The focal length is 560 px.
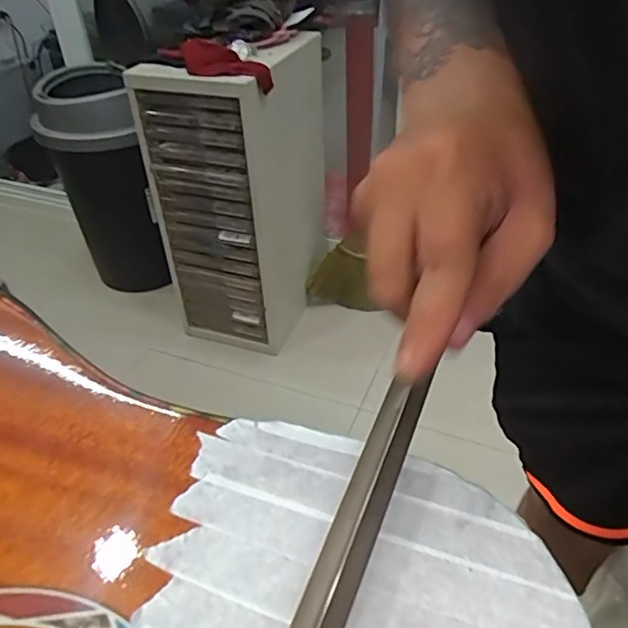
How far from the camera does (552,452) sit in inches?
19.01

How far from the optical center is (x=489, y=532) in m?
0.179

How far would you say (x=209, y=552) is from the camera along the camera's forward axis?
17.4 cm

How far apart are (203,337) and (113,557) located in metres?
1.373

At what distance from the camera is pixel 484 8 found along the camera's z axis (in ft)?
0.889

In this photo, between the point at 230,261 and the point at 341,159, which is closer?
the point at 230,261

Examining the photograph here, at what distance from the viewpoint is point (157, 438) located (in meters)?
0.208

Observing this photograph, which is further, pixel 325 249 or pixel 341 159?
pixel 341 159

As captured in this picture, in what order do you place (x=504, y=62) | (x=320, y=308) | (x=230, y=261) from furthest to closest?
(x=320, y=308)
(x=230, y=261)
(x=504, y=62)

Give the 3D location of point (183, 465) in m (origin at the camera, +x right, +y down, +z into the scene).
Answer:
(-0.046, 0.054, 0.199)

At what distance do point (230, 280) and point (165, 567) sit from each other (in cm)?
128.7

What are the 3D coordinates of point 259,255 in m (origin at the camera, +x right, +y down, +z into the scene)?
(-0.129, -0.137, 1.335)

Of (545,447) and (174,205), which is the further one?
(174,205)

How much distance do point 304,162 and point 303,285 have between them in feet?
1.198

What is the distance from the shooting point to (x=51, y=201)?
7.722 ft

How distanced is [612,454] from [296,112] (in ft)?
3.621

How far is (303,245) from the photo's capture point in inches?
61.51

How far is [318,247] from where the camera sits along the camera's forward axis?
1668 mm

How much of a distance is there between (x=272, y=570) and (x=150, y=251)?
5.630ft

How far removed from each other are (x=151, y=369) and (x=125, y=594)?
133.0 centimetres

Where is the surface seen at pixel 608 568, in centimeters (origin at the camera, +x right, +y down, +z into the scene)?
(33.0, 28.5, 63.1)

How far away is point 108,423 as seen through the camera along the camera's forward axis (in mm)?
214

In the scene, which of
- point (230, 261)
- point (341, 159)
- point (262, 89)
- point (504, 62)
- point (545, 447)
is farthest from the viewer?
point (341, 159)
